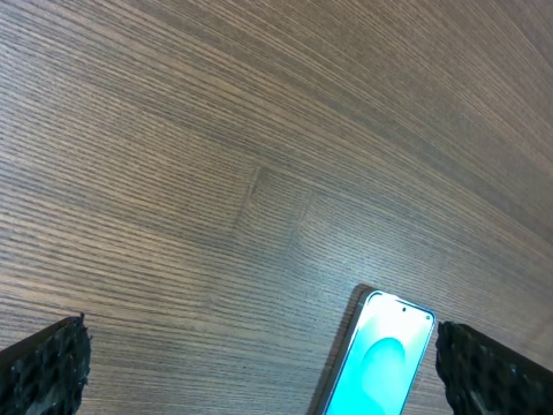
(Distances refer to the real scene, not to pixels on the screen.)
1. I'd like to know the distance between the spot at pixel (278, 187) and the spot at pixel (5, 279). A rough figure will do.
13 cm
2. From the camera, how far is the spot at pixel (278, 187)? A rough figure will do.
21 cm
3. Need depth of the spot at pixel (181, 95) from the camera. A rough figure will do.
18 cm
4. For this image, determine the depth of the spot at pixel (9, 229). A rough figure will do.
15 cm
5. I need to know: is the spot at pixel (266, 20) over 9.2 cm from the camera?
Yes
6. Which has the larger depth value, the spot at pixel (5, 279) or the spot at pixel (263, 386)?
The spot at pixel (263, 386)
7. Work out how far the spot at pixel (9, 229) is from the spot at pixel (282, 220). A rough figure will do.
13 cm
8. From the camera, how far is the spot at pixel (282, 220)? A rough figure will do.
21 cm
